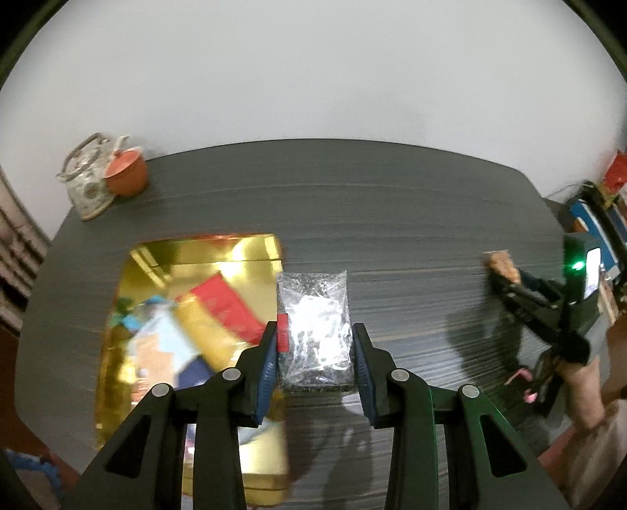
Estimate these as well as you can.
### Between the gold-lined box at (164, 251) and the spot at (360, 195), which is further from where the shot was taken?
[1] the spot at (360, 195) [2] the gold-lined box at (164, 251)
1

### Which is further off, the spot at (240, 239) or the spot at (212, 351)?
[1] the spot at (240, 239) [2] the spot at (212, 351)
1

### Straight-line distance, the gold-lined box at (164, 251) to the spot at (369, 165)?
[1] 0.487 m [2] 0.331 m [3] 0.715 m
2

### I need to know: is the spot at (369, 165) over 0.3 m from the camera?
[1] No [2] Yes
2

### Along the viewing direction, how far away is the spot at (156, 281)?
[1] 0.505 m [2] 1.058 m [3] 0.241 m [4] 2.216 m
3

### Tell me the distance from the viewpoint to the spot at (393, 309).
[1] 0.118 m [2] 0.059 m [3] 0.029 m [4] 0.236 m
4

